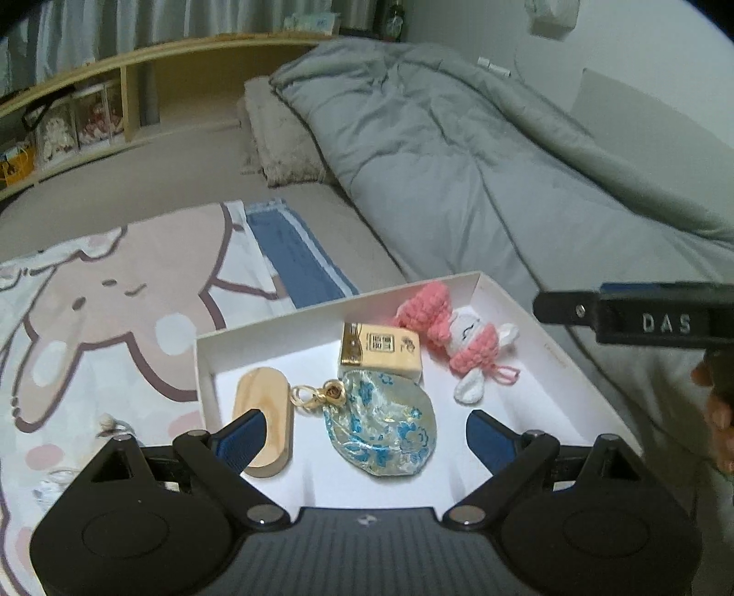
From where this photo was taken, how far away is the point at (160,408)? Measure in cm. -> 26.4 cm
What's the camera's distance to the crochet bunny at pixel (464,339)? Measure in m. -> 0.303 m
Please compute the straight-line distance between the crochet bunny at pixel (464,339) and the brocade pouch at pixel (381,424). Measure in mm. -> 113 mm
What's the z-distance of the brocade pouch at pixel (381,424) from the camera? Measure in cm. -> 25.0 cm
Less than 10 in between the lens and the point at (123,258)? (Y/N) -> N
